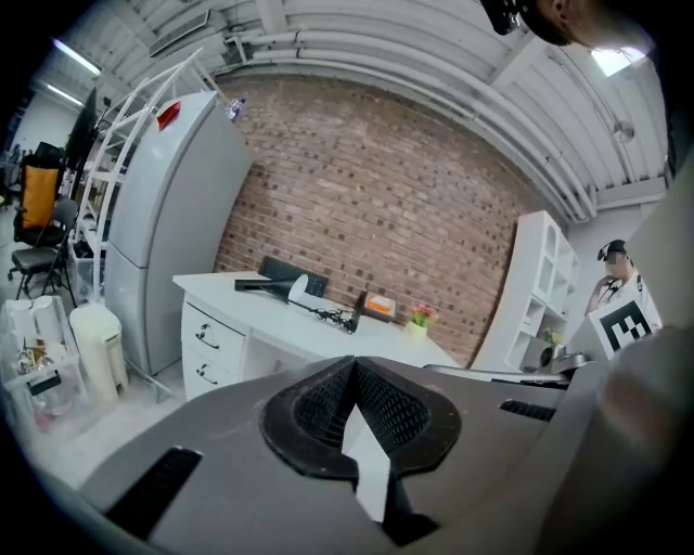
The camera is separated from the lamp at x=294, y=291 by 67.4 cm.
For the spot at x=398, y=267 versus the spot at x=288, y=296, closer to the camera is the spot at x=288, y=296.
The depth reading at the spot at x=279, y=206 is 94.8 cm.
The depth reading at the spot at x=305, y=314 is 62.1 cm.
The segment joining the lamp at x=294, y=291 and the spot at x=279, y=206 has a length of 61.3 cm.
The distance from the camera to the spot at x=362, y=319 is 84.4 cm.
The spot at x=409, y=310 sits 102.9 cm from the camera.
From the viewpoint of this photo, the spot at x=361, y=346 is 53.5 cm away.
